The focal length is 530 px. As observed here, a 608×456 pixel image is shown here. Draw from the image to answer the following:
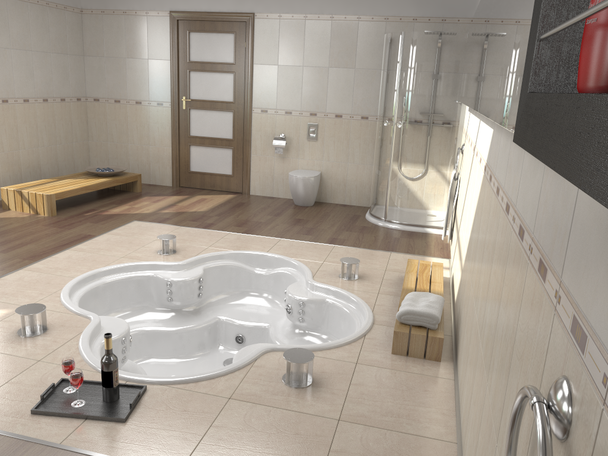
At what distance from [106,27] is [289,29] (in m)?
2.36

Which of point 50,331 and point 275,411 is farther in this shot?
point 50,331

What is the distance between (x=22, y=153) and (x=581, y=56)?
6397 mm

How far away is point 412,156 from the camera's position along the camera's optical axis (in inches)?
203

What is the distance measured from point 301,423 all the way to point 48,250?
2874mm

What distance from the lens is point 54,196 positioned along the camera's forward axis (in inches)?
203

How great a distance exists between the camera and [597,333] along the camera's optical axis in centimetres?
72

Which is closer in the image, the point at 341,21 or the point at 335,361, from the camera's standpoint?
the point at 335,361

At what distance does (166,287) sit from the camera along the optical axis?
3.89m

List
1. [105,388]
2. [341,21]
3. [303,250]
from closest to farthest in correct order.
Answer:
[105,388] → [303,250] → [341,21]

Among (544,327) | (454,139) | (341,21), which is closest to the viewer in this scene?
(544,327)

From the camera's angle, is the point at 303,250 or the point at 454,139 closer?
the point at 303,250

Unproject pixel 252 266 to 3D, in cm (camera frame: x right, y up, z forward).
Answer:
(-43, -32, 436)

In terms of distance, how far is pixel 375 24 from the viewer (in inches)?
227

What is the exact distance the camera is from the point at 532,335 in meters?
1.10

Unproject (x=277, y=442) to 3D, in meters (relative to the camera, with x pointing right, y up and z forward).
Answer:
(-0.11, -0.85, 2.10)

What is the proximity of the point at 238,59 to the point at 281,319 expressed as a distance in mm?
3524

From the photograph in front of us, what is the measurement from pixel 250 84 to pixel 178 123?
42.5 inches

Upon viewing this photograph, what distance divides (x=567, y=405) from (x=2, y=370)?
253 centimetres

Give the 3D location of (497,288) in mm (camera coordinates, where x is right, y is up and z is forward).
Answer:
(611, -192, 1660)

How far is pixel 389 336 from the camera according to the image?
9.98 feet

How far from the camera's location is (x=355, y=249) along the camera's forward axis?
4.63 m

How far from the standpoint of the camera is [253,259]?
4351 millimetres
